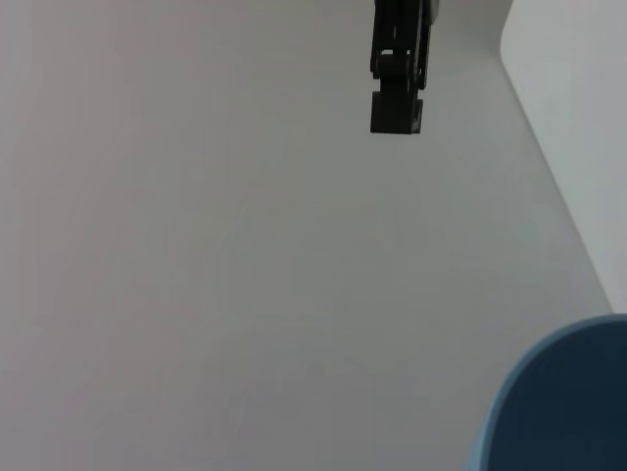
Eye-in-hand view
Input: From where this photo was taken, how far away is the spot at pixel (513,267), in cm? Leave out the unit.
Output: 53.7
Input: How far away does the spot at pixel (517,80) sit from the point where this was shot, in cm? Leave out the unit.
Output: 68.8
Input: Is the spot at pixel (72,454) set back farther from the camera than the spot at pixel (570,279)? Write 1 for yes and 0 for no.
Output: 0
Input: Give the depth of the spot at pixel (239,223) relative to the camera. Measure in cm. Leave out the unit.
Output: 53.5
Input: How far away does the spot at pixel (291,256) sit from the point where this was shot, in cm? Leave out the unit.
Output: 51.9
